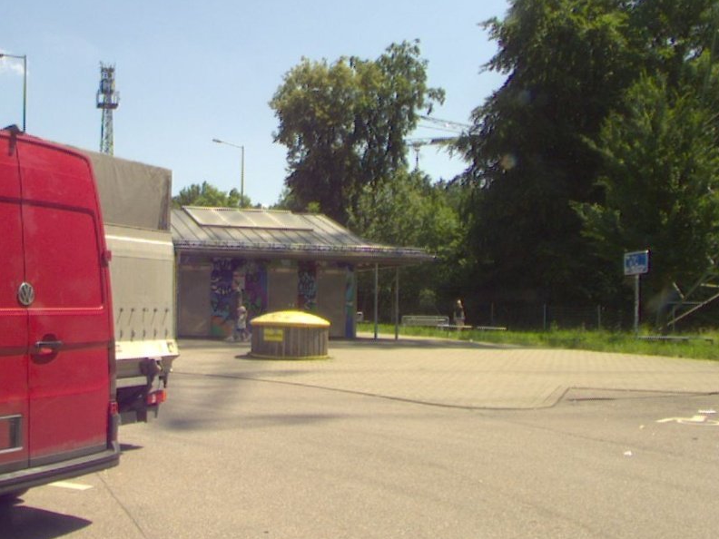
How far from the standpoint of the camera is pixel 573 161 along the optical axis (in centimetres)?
5548

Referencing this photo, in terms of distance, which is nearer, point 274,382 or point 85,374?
point 85,374

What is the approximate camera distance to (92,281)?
19.2 ft

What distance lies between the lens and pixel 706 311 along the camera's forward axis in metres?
55.5

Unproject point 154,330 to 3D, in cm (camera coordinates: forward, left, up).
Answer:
(903, 211, -61)

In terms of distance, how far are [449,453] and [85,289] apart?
15.5ft

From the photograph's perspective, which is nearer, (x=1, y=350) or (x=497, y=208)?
(x=1, y=350)

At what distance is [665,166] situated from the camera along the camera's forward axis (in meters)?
34.6

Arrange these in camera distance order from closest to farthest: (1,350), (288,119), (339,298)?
(1,350)
(339,298)
(288,119)

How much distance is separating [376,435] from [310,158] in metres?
55.8

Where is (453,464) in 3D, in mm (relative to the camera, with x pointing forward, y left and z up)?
(8754, -855, -1775)

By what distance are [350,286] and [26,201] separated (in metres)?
25.9

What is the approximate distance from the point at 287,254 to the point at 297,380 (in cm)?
1121

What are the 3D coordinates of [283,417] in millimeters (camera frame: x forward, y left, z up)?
(11966, 1025, -1910)

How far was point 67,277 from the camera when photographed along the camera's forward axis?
5.60 m

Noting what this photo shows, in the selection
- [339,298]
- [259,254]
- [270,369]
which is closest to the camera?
[270,369]

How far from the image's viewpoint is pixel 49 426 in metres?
5.35

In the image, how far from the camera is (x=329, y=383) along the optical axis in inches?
659

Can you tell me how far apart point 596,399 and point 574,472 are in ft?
21.9

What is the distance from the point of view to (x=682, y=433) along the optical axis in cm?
1133

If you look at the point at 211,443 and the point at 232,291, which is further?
the point at 232,291

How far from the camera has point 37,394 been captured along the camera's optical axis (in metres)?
5.25

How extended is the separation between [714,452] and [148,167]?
6.40 meters
